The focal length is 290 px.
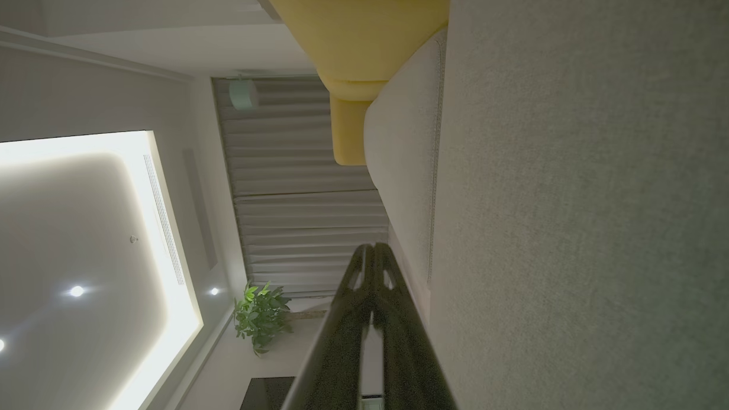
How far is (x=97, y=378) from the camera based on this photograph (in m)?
2.20

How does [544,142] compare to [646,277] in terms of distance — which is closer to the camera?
[646,277]

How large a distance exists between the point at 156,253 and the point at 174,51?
77.71 inches

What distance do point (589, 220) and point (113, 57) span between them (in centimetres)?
317.2

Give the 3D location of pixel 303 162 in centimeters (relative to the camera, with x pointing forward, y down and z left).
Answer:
(386.5, -54.0, 78.5)

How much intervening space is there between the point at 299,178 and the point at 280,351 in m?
2.16

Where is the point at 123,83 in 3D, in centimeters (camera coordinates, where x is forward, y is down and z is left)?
(258.2, -105.8, 209.1)

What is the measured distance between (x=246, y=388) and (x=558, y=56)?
3.58m

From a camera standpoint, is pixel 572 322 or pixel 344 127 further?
pixel 344 127

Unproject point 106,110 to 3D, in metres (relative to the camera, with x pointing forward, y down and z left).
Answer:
(2.386, -0.766, 2.085)

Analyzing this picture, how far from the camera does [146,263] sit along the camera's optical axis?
112.52 inches

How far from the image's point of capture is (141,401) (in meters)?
2.47

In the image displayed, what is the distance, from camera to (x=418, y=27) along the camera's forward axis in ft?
2.04

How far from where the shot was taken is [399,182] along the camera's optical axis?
780 millimetres

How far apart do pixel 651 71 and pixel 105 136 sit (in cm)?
321.1

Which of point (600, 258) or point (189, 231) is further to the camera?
point (189, 231)

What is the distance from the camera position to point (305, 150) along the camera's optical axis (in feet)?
12.55

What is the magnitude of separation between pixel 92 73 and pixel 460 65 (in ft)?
10.05

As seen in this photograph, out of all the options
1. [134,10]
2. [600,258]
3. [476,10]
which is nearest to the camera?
[600,258]

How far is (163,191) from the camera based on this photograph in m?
3.01

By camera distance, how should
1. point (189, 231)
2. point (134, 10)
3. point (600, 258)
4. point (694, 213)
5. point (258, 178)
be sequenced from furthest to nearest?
1. point (258, 178)
2. point (189, 231)
3. point (134, 10)
4. point (600, 258)
5. point (694, 213)

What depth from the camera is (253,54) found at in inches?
93.93

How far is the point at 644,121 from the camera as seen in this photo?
0.11m
